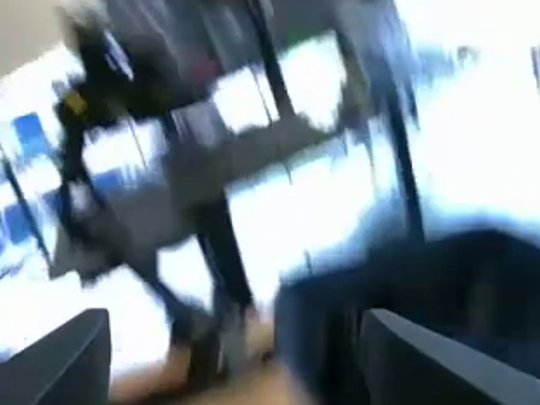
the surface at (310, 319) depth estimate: 62.3cm.
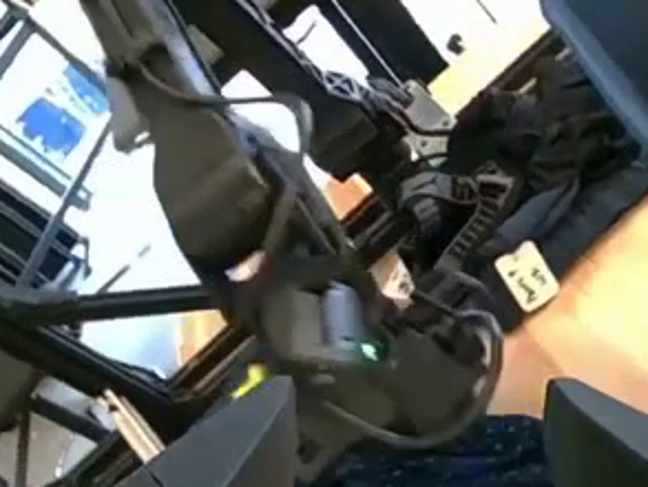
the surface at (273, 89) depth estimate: 62.2cm.
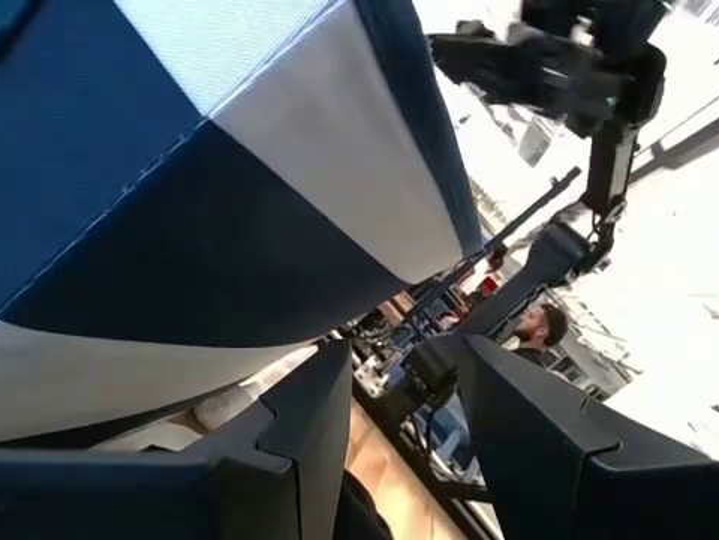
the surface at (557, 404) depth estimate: 7.1cm.
